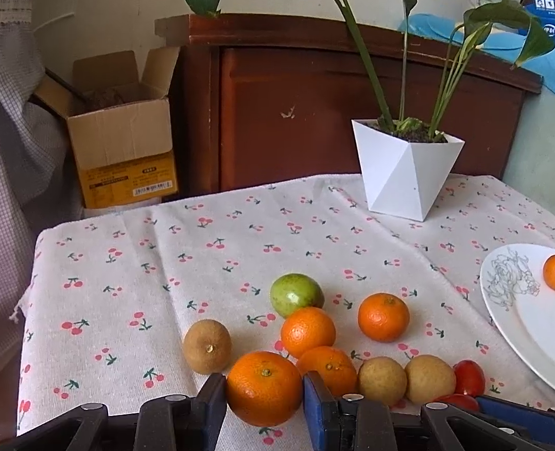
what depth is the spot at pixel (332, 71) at 0.36m.
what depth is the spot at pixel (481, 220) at 0.39m.
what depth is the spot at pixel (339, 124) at 0.39m.
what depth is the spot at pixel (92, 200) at 0.47m.
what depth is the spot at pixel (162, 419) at 0.08m.
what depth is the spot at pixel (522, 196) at 0.47m.
